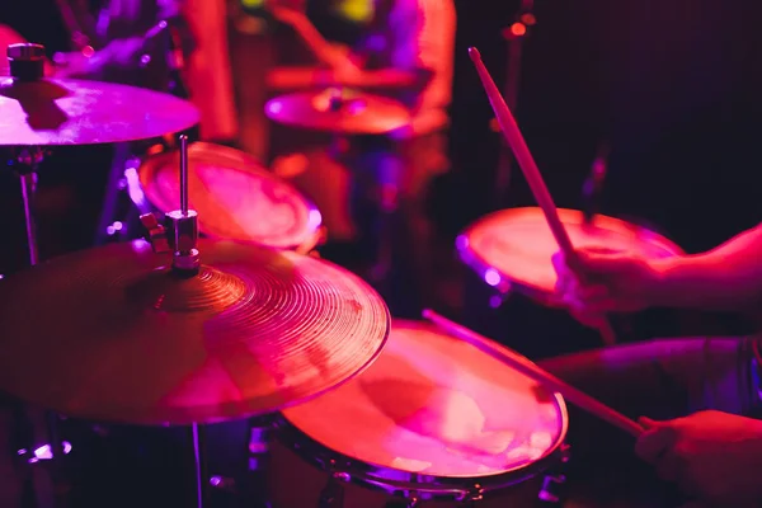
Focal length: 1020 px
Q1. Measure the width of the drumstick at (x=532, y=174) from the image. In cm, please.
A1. 1.6 cm

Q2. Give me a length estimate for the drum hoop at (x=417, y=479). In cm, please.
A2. 29.7 cm

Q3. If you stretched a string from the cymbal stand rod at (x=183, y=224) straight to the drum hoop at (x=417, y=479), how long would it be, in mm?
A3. 359 mm

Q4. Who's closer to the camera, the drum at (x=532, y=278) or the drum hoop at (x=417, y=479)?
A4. the drum hoop

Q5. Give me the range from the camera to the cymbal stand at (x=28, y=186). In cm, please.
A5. 132.5 cm

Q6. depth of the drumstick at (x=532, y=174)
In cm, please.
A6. 117.4 cm

